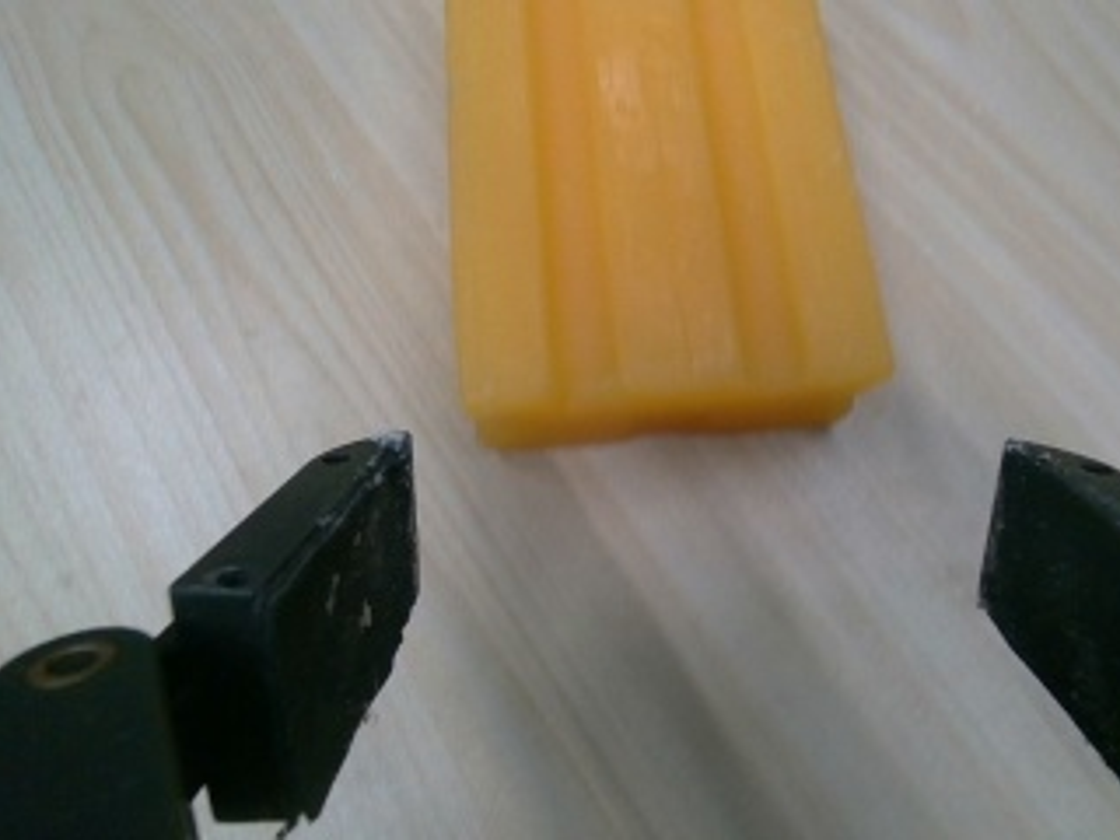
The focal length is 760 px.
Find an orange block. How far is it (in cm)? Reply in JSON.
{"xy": [670, 306], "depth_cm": 12.5}
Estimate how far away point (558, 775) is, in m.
0.132
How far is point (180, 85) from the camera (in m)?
0.167
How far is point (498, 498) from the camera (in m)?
0.145
